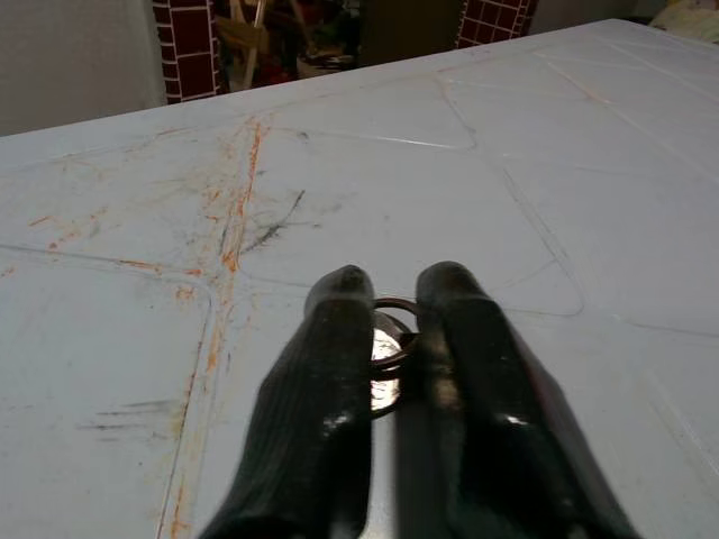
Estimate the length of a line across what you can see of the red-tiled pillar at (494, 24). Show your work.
Actual size ~ 17.6 cm
Edge pixels: (460, 24), (529, 24)
Size in the image = 529 - 460 = 69 px
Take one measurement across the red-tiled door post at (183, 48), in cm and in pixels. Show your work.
Actual size ~ 7.2 cm
Edge pixels: (160, 52), (218, 43)
Size in the image = sqrt((218 - 160)**2 + (52 - 43)**2) = 59 px
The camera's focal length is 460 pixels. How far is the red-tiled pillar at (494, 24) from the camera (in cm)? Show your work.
Depth = focal length * actual size / size in the image = 460 * 17.6 / 69 = 117.3 cm
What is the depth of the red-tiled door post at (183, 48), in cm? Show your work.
Depth = focal length * actual size / size in the image = 460 * 7.2 / 59 = 56.1 cm
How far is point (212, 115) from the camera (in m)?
0.223
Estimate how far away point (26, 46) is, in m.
0.462
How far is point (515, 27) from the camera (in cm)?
110.7
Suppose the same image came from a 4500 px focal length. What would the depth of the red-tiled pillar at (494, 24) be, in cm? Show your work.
Depth = focal length * actual size / size in the image = 4500 * 17.6 / 69 = 1147.8 cm
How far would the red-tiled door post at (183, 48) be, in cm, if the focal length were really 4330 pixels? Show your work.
Depth = focal length * actual size / size in the image = 4330 * 7.2 / 59 = 528.4 cm
